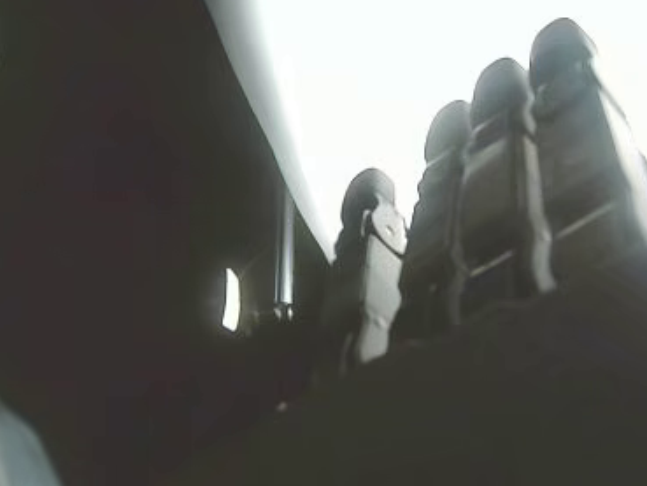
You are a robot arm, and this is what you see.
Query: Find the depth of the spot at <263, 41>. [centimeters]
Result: 67.7cm
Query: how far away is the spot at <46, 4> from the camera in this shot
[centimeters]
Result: 80.5cm
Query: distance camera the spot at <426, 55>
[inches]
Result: 20.3in
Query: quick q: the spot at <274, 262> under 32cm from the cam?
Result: no
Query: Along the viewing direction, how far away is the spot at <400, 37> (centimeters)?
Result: 52.8cm
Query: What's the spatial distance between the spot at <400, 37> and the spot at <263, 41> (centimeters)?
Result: 20.6cm
